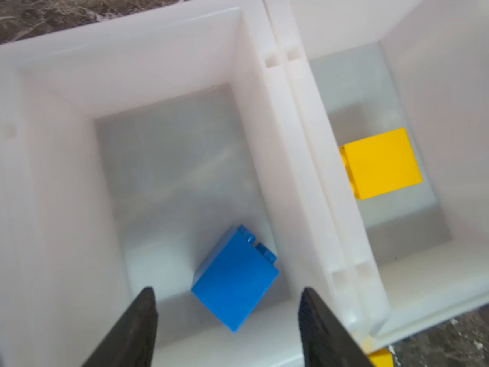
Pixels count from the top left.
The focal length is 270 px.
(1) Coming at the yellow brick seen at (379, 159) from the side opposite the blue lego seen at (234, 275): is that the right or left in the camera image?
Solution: Right
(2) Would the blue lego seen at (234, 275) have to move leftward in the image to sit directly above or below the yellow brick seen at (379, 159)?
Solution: No
